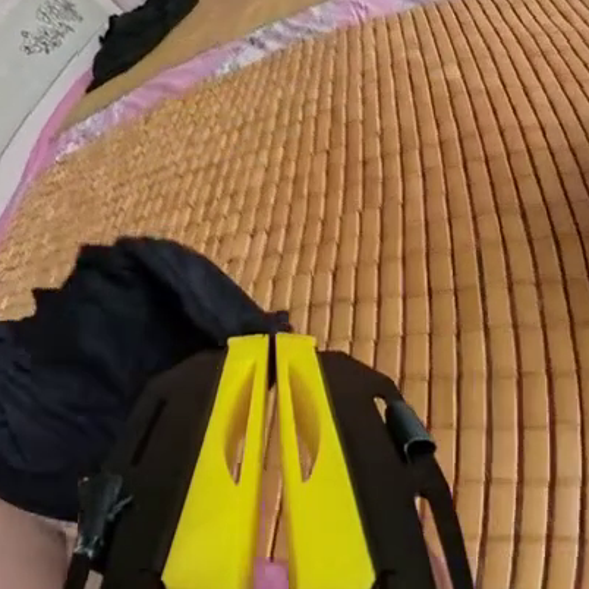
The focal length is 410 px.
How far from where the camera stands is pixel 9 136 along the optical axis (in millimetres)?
1199

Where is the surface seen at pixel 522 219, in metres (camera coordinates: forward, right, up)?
(0.379, 0.228, 0.079)

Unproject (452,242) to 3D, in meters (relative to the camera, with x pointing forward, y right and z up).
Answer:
(0.400, 0.158, 0.054)

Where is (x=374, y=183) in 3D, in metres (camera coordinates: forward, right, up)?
(0.489, 0.097, 0.134)

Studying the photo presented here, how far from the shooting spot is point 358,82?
60.5 cm

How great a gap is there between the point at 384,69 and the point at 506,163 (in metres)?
0.289

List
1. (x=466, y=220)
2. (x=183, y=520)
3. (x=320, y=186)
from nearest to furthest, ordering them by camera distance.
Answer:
(x=183, y=520) → (x=466, y=220) → (x=320, y=186)

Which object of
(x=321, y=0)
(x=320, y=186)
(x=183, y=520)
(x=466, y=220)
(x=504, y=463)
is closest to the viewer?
(x=183, y=520)

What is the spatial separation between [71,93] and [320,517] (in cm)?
181.0

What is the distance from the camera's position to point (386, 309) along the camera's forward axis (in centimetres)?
39.2

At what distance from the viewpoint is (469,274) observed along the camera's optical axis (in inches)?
14.58

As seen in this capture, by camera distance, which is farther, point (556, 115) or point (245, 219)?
point (245, 219)

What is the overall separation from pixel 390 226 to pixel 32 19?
1804mm

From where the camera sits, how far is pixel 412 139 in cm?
49.5

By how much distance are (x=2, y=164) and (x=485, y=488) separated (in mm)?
1575

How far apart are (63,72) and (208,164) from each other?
4.191 ft

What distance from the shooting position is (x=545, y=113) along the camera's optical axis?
1.395 ft

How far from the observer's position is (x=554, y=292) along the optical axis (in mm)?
327

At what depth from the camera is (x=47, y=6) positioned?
134.2cm

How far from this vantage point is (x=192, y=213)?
620 millimetres

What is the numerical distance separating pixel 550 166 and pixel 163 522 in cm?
47.8

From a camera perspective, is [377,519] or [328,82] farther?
[328,82]

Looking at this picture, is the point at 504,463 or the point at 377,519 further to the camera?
the point at 504,463
